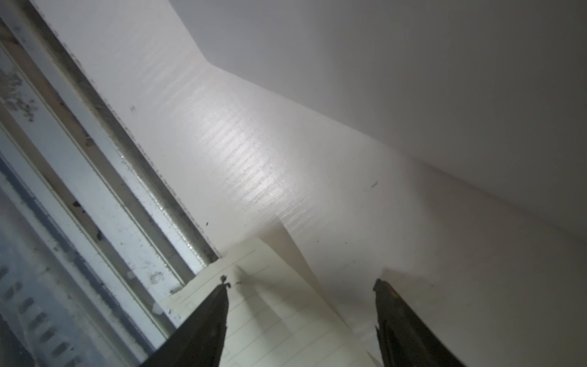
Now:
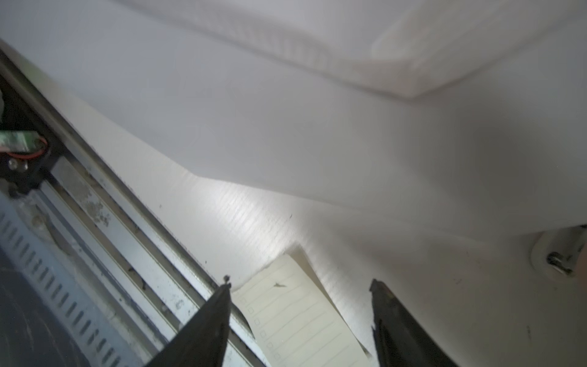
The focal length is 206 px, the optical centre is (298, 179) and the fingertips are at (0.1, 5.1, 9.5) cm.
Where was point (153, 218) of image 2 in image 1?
[118, 128]
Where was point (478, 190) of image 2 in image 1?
out of view
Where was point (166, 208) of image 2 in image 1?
[141, 114]
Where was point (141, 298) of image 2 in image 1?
[92, 253]
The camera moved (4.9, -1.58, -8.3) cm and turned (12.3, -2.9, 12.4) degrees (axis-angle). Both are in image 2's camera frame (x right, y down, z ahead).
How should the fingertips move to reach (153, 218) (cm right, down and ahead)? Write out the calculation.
Match in image 1: (118, 128)
Lens distortion: small
Without the rotation = (118, 128) rotated by (-12.3, 2.9, -12.4) degrees = (135, 210)
Disparity in x = 135 − 153 = -18 px
Pixels from centre = 135 − 298 = -163 px
Depth = (focal length × move right − pixels from centre × move ahead) / disparity = (206 × 4.9 − (-163) × (-8.3)) / (-18) = (1009.4 − 1352.9) / (-18) = -343.5 / (-18) = 19.1 cm
Right of the camera ≈ -13.5 cm
Down from the camera ≈ 3.4 cm
Offset = (right, down, depth) − fingertips = (-13.5, 3.4, 19.1) − (0.1, 5.1, 9.5) = (-13.6, -1.7, 9.6) cm
Between the fingers? no
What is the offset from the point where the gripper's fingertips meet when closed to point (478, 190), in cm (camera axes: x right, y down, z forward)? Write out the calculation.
Match in image 1: out of view, so can't triangulate
Depth ≈ 16.0 cm
Right of the camera = (x − centre x) × depth / focal length = (478 − 298) × 16.0 / 206 = 14.0 cm
Down from the camera = (y − centre y) × depth / focal length = (190 − 179) × 16.0 / 206 = 0.9 cm
Offset = (right, down, depth) − fingertips = (14.0, 0.9, 16.0) − (0.1, 5.1, 9.5) = (13.9, -4.2, 6.5) cm
Between the fingers? no
